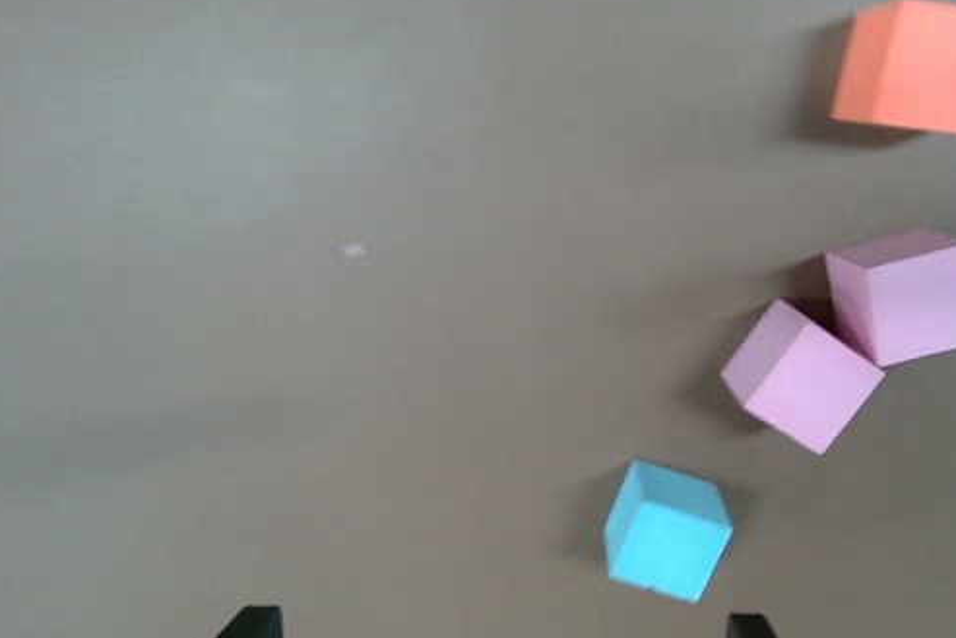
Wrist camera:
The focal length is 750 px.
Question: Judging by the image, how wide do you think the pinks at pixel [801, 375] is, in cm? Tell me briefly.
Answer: Width-wise, the pinks at pixel [801, 375] comes in at 8.3cm.

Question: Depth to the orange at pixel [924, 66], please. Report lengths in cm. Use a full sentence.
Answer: From the viewpoint of this photo, the orange at pixel [924, 66] is 38.7cm away.

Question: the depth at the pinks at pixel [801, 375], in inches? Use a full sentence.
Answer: The pinks at pixel [801, 375] has a depth from the camera of 17.2in.

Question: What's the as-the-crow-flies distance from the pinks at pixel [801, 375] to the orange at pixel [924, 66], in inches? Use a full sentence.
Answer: The real-world distance between the pinks at pixel [801, 375] and the orange at pixel [924, 66] is approximately 6.9in.

